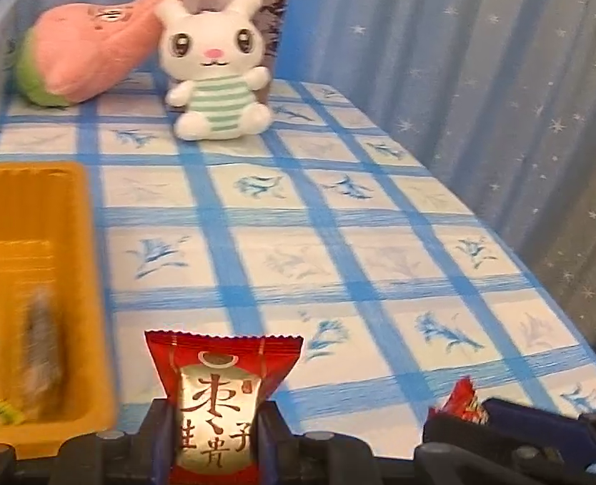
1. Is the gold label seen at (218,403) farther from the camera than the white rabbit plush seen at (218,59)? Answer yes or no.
no
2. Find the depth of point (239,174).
In this image, the depth of point (239,174) is roughly 60 centimeters.
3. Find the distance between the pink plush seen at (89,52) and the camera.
Along the camera's viewing axis, the pink plush seen at (89,52) is 60 centimeters out.
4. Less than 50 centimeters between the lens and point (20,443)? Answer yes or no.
yes
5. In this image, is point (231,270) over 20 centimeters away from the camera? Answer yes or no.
yes
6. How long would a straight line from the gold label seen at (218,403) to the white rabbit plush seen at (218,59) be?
The Euclidean distance from the gold label seen at (218,403) to the white rabbit plush seen at (218,59) measures 52 centimeters.
